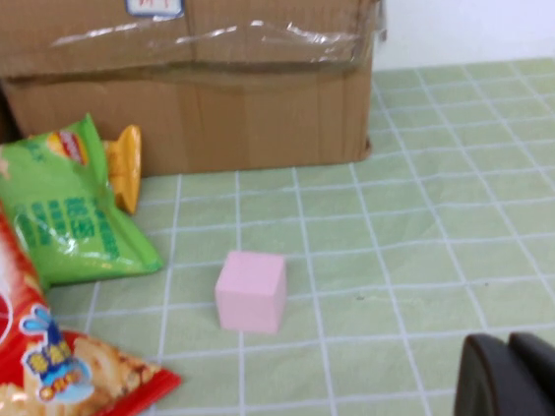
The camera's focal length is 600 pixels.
Depth of the point at (5, 36) from the viewer? Answer in centimeters.
42.4 centimetres or so.
Tell me the distance from the camera to the pink cube near (251, 289). Answer in centimeters.
Roughly 35.2 centimetres.
Give me the depth of the point at (352, 262). Answer in centimeters.
I'd estimate 42.3 centimetres.
Is the point at (84, 374) further back in the scene than the point at (405, 184)?
no
Between the point at (84, 374) and the pink cube near (251, 289), how far is it? Answer in centimeters.
Around 10.3 centimetres.
is the camera less than 100 centimetres away from the point at (244, 67)
yes
Camera distance of the point at (212, 68)? Answer in centimeters.
Looks like 44.7 centimetres.
